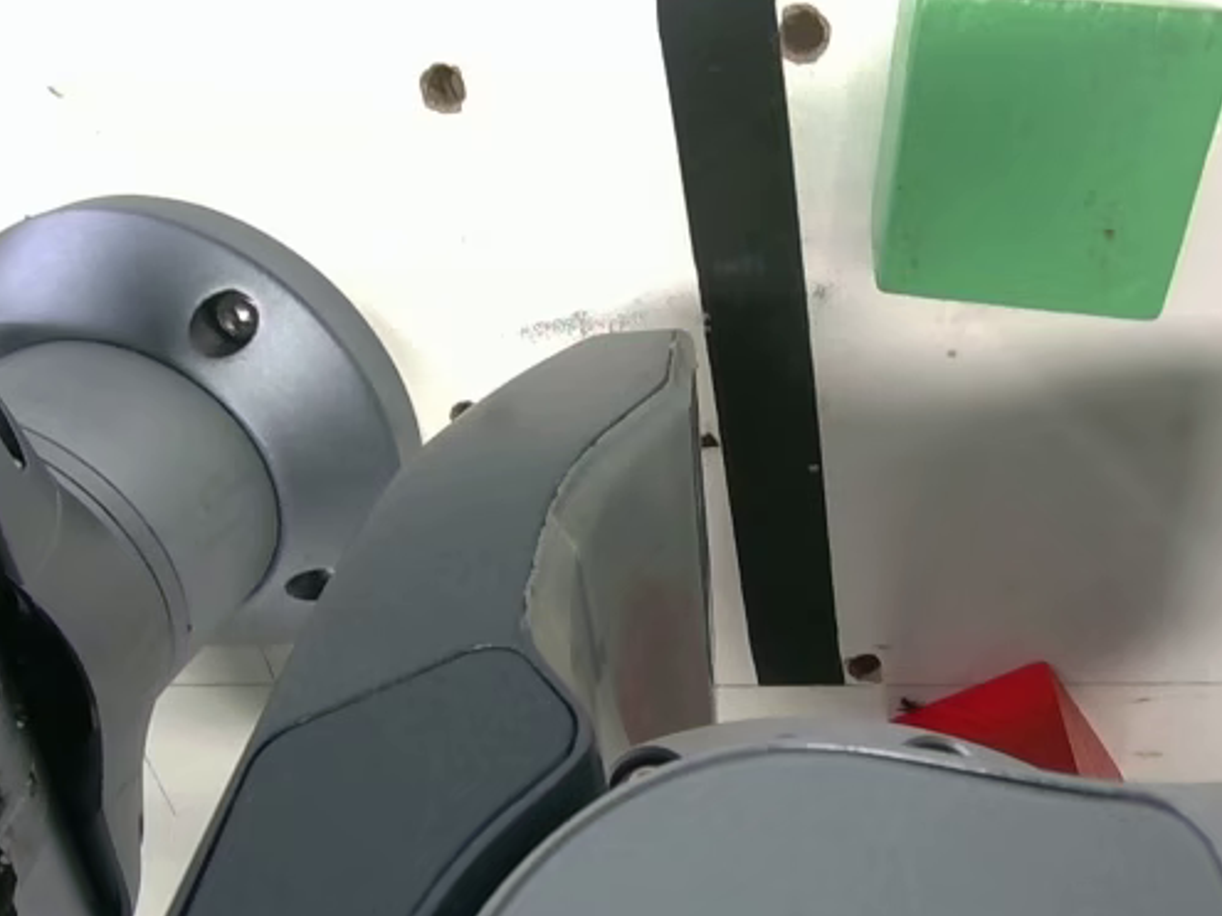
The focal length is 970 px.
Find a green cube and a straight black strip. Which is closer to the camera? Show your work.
Green cube: at (1047, 129), depth ≈ 12.4 cm
Straight black strip: at (719, 25), depth ≈ 16.2 cm
Comparison: 12.4 < 16.2
Closer to the camera: green cube
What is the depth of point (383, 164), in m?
0.180
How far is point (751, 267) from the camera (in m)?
0.180
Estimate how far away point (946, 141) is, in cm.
12.6
